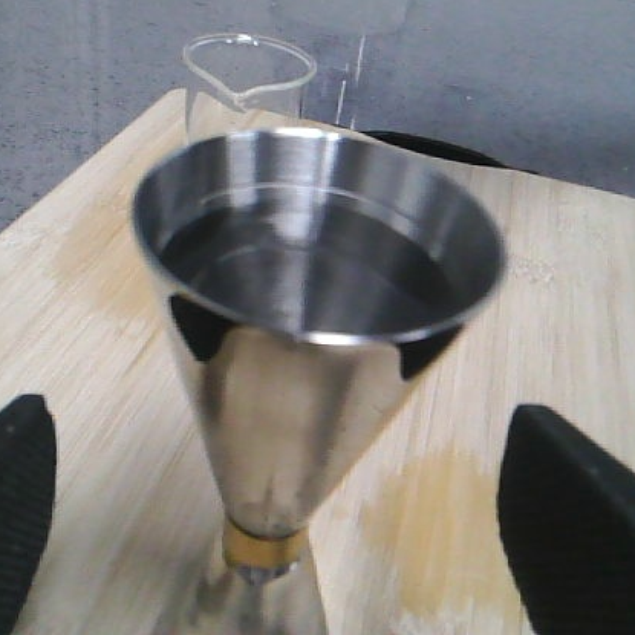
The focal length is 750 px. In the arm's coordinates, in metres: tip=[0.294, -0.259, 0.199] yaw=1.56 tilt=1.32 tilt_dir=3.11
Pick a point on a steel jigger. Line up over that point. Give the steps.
Steel jigger: at (320, 260)
Going straight down, the gripper lands at: (271, 531)
Gap right in the picture ~ 0.004 m
Gap up in the picture ~ 0.017 m
Picture right, in the arm's axes = (cos(yaw), sin(yaw)) = (cos(1.56), sin(1.56)) = (0.011, 1.000)
Picture up, in the arm's axes = (-sin(yaw), cos(yaw)) = (-1.000, 0.011)
Move = gap right * picture right + gap up * picture up = 0.004 * (0.011, 1.000) + 0.017 * (-1.000, 0.011) = (-0.017, 0.004) m
New position = tip + move = (0.294, -0.259) + (-0.017, 0.004) = (0.277, -0.255) m
Length of the move = sqrt((-0.017)**2 + 0.004**2) = 0.017 m
Already lined up (within 0.02 m)? 0.017 < 0.02, so yes
